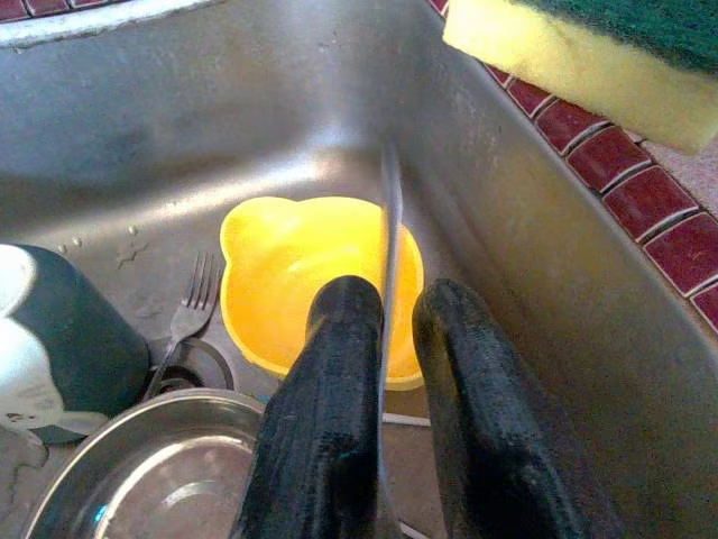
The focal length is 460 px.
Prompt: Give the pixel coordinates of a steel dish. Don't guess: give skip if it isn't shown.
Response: x=168, y=471

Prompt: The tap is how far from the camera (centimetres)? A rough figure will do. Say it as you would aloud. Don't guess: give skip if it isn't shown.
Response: skip

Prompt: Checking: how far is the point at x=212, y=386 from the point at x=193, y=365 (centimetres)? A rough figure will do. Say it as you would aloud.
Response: two centimetres

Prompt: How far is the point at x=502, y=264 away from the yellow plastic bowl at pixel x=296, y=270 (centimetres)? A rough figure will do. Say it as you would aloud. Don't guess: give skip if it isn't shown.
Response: eleven centimetres

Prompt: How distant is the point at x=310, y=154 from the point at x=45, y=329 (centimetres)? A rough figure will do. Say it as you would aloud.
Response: nineteen centimetres

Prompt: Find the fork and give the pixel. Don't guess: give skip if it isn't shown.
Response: x=191, y=308

